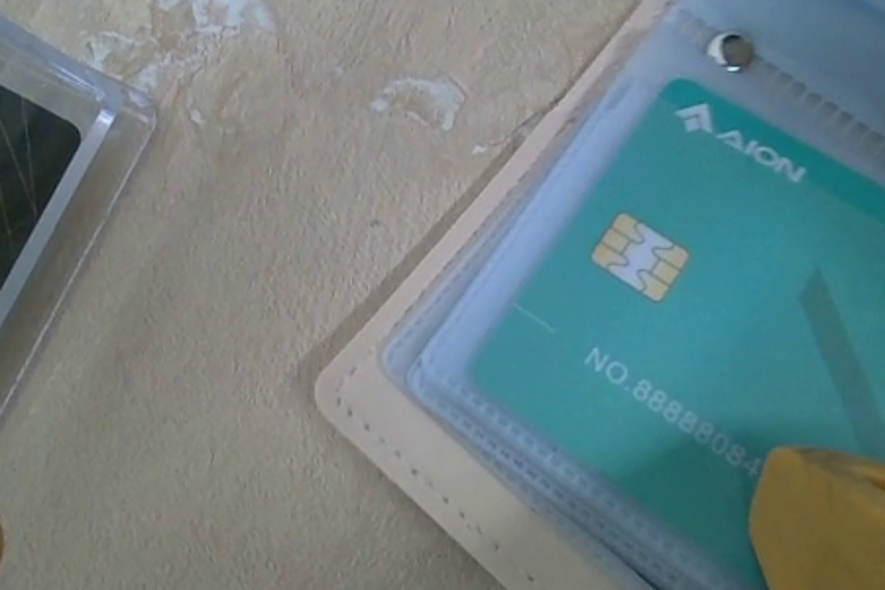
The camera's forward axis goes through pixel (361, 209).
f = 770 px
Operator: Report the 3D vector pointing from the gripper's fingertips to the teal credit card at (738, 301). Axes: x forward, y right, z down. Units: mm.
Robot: 8, 50, -22
